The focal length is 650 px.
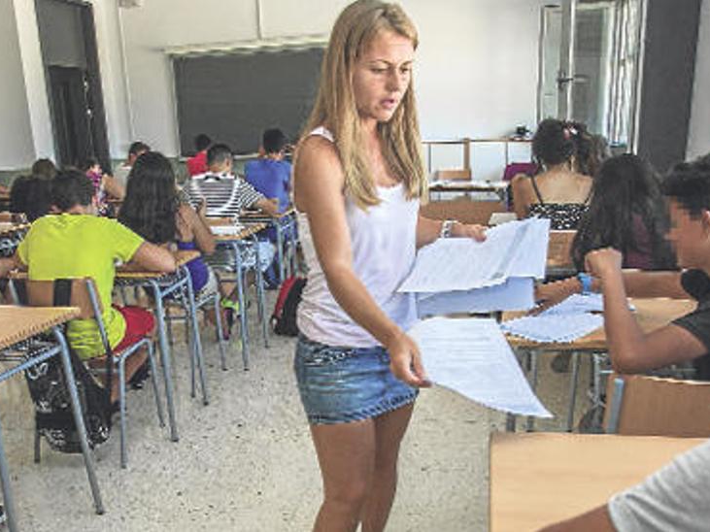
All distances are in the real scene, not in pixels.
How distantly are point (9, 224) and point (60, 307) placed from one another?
2.80m

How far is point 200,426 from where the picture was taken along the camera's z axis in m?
2.88

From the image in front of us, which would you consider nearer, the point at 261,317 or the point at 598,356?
the point at 598,356

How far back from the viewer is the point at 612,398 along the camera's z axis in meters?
1.28

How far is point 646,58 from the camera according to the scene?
3581 mm

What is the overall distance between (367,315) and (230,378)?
2.59 meters

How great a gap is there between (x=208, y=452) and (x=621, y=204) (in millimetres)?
1910

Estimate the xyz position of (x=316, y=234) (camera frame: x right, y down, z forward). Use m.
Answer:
(-0.06, -0.05, 1.07)

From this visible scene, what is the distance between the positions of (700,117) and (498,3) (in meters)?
4.78

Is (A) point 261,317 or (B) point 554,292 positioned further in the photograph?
(A) point 261,317

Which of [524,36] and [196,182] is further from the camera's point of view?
[524,36]

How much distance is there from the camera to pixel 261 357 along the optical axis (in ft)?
12.2

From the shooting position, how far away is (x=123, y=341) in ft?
8.75

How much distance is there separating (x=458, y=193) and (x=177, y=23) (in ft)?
14.8

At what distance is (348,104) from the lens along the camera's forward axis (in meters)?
1.09

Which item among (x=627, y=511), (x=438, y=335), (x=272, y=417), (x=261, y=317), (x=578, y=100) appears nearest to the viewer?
(x=627, y=511)

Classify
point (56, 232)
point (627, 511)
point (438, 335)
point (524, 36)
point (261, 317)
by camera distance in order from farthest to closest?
1. point (524, 36)
2. point (261, 317)
3. point (56, 232)
4. point (438, 335)
5. point (627, 511)

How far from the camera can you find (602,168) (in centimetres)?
266

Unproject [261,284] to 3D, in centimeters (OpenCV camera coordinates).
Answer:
(-57, 12, 397)

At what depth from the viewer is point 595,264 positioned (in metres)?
1.53

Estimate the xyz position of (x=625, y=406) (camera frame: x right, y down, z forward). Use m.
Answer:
(0.52, 0.27, 1.27)

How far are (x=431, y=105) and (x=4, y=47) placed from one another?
4876 millimetres

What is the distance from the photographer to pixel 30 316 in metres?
2.08
